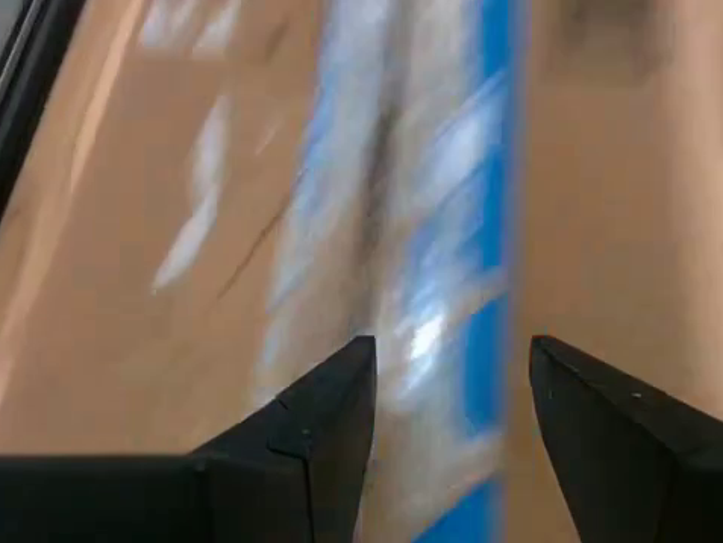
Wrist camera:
Operator: Tell me how far into the scene point (46, 141) sits, measured from the camera.
Robot: 38.0cm.
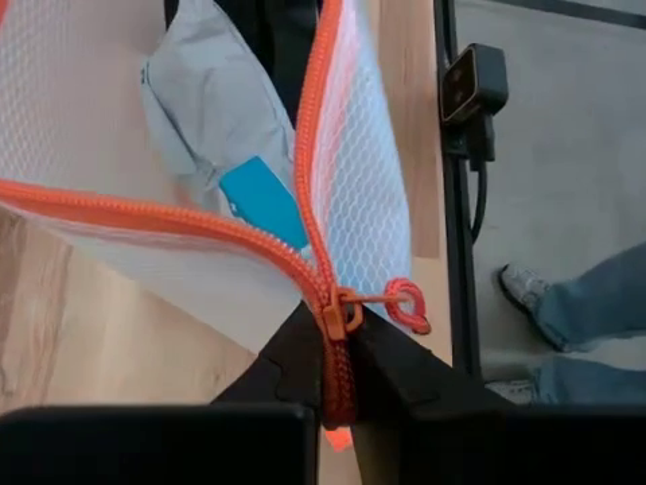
Operator: Tell me how far into the scene point (573, 239) sits, measured from the camera.
Robot: 137.7cm.
